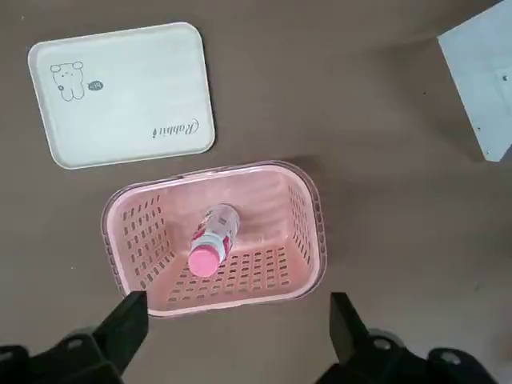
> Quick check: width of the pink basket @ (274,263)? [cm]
20.1 cm
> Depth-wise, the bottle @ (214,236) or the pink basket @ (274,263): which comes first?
The bottle
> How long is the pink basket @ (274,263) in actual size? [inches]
11.7 in
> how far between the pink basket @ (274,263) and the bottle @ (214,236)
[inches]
5.9 in
